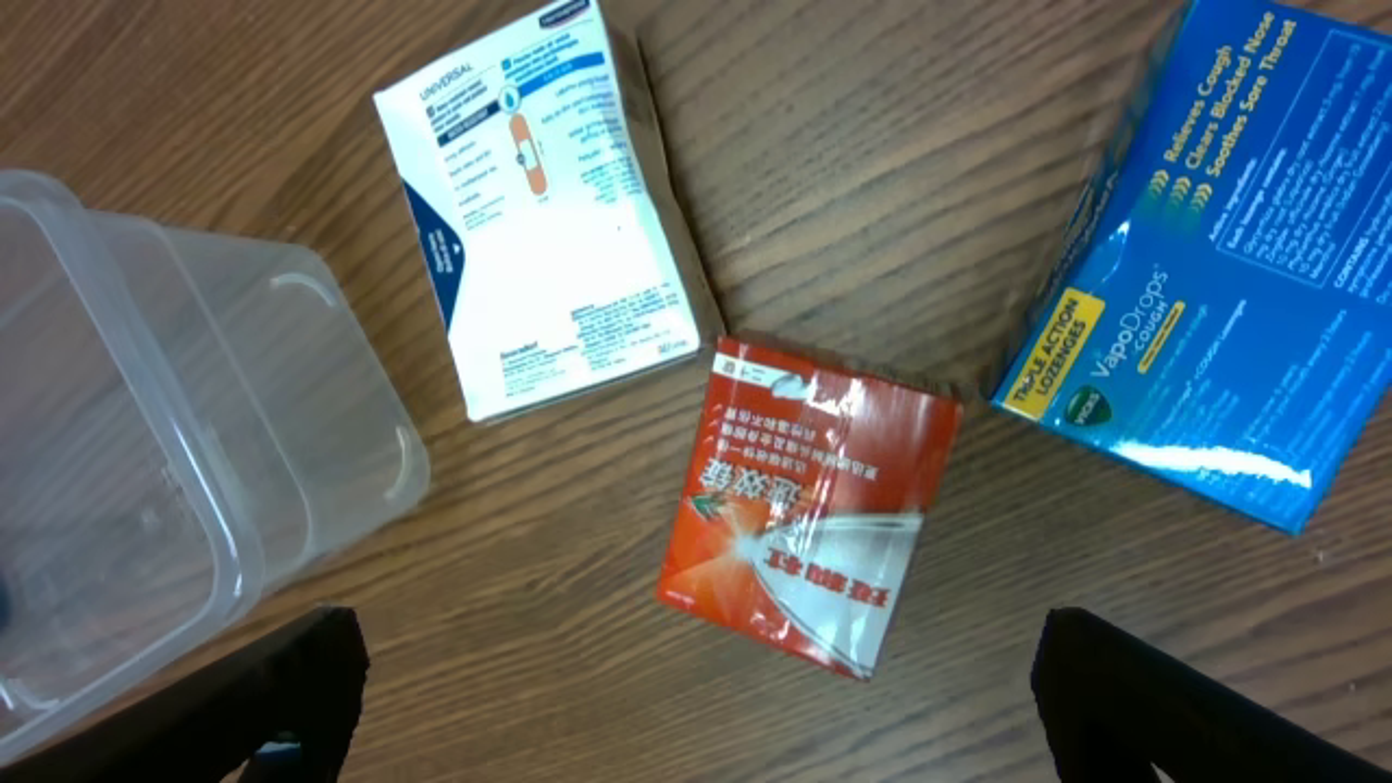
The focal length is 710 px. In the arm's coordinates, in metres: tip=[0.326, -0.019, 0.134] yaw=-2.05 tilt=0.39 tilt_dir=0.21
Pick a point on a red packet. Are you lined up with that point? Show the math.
Red packet: at (823, 442)
Where the gripper would land: (790, 458)
Error right in the picture ≈ 0.010 m
Error up in the picture ≈ 0.005 m
Picture right, in the arm's axes = (cos(yaw), sin(yaw)) = (cos(-2.05), sin(-2.05)) = (-0.461, -0.887)
Picture up, in the arm's axes = (-sin(yaw), cos(yaw)) = (0.887, -0.461)
Move = error right × picture right + error up × picture up = 0.010 × (-0.461, -0.887) + 0.005 × (0.887, -0.461) = (0.000, -0.011) m
New position = tip + move = (0.326, -0.019) + (0.000, -0.011) = (0.326, -0.030) m
Distance to move = √(0.000² + (-0.011)²) = 0.011 m
Lined up (within 0.02 m)? 0.011 < 0.02, so yes
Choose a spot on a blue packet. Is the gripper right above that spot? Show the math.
Blue packet: at (1206, 357)
Where the gripper would land: (790, 458)
Error right in the picture ≈ 0.101 m
Error up in the picture ≈ 0.032 m
Picture right, in the arm's axes = (cos(yaw), sin(yaw)) = (cos(-2.05), sin(-2.05)) = (-0.461, -0.887)
Picture up, in the arm's axes = (-sin(yaw), cos(yaw)) = (0.887, -0.461)
Move = error right × picture right + error up × picture up = 0.101 × (-0.461, -0.887) + 0.032 × (0.887, -0.461) = (-0.018, -0.104) m
New position = tip + move = (0.326, -0.019) + (-0.018, -0.104) = (0.308, -0.123) m
Distance to move = √((-0.018)² + (-0.104)²) = 0.106 m
Lined up (within 0.02 m)? 0.106 ≥ 0.02, so no
